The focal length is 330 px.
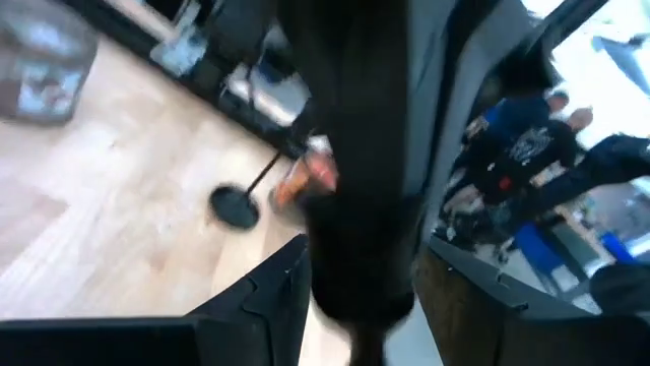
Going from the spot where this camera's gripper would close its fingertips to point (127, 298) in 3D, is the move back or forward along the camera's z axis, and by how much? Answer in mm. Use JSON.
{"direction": "forward", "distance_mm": 157}

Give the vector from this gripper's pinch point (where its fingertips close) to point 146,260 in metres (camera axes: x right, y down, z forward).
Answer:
(-0.175, 0.049, 0.188)

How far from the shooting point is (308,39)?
0.08m

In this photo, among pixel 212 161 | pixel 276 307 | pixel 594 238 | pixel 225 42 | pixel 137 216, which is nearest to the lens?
pixel 276 307

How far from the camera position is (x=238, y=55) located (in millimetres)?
510

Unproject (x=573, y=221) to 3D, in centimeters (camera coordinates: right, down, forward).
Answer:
(260.5, 36.8, 345.1)

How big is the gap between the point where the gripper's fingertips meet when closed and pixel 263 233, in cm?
33.1

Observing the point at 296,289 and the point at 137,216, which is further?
the point at 137,216

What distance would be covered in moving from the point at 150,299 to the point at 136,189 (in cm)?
12.2

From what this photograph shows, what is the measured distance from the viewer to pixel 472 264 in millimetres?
79

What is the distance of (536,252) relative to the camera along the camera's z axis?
361.5 centimetres

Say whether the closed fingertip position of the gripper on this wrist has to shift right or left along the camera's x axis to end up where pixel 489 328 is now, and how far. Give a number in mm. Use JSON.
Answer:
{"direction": "right", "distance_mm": 21}

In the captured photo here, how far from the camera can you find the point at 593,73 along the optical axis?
374.5 cm

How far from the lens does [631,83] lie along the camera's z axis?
3.54m

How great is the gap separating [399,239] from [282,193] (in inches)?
15.68

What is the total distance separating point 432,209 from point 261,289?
0.04 m

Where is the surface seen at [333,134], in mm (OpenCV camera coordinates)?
(1, -12, 79)

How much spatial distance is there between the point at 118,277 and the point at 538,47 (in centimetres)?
32.3

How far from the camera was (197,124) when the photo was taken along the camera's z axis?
1.582 feet

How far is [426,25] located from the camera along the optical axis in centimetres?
7.4

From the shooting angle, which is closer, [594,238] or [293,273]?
[293,273]

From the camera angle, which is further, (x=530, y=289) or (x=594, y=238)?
(x=594, y=238)

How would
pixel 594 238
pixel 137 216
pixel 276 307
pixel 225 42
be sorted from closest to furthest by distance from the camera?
pixel 276 307
pixel 137 216
pixel 225 42
pixel 594 238

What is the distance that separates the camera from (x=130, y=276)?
0.917 ft

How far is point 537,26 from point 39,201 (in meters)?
0.36

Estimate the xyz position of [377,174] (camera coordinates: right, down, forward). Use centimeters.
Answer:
(1.1, -0.3, 7.4)
